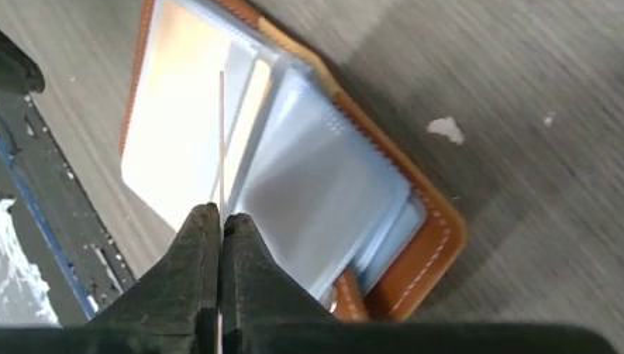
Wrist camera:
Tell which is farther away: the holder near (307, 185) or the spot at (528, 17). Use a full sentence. Comparing the spot at (528, 17) and the holder near (307, 185), the more distant object is the holder near (307, 185).
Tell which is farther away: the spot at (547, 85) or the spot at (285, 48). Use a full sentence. Comparing the spot at (285, 48) and the spot at (547, 85), the more distant object is the spot at (285, 48).
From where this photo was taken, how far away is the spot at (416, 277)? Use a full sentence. The picture puts the spot at (416, 277) at a depth of 0.159 m.
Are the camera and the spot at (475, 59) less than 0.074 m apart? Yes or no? No
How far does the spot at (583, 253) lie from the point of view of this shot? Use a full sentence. From the viewpoint of this photo, the spot at (583, 253) is 0.158 m away.
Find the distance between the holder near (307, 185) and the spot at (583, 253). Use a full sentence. The actual distance between the holder near (307, 185) and the spot at (583, 253) is close to 0.074 m.
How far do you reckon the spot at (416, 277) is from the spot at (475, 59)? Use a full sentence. The actual distance between the spot at (416, 277) and the spot at (475, 59) is close to 0.057 m.
